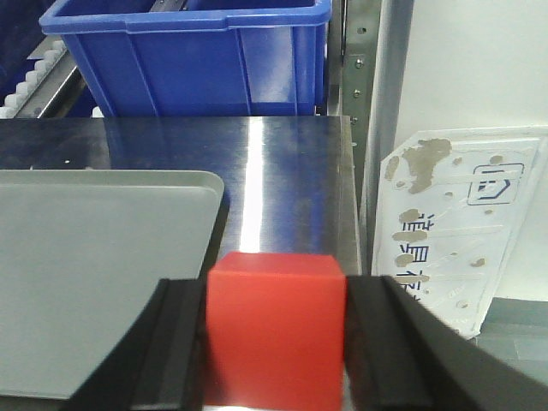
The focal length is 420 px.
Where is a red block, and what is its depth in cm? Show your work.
Pixel: (275, 312)
Opposite edges: (207, 330), (342, 333)
Size in the image = sqrt((342 - 207)^2 + (333 - 330)^2) = 135 px
True size ≈ 3.1 cm
Depth = focal length * true size / size in the image = 420 * 3.1 / 135 = 9.6 cm
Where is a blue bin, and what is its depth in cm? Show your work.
Pixel: (221, 57)
Opposite edges: (74, 58), (324, 58)
Size in the image = 324 - 74 = 250 px
True size ≈ 31.4 cm
Depth = focal length * true size / size in the image = 420 * 31.4 / 250 = 52.8 cm
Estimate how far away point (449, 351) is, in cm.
7.7
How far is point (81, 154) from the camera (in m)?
0.54
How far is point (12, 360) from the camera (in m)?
0.31
